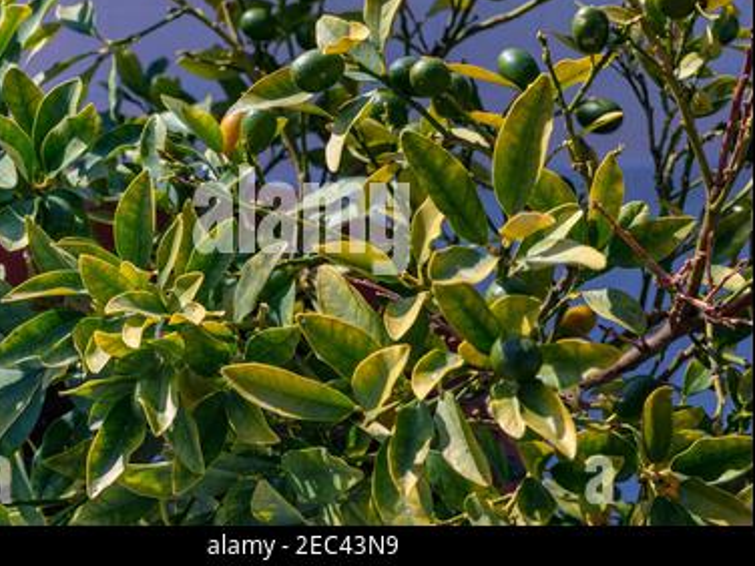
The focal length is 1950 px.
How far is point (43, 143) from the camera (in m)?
1.114
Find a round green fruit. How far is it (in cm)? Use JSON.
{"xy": [517, 358], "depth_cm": 90.6}
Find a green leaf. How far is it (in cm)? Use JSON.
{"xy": [523, 145], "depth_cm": 94.9}
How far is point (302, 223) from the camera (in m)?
1.062
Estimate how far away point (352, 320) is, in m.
0.981
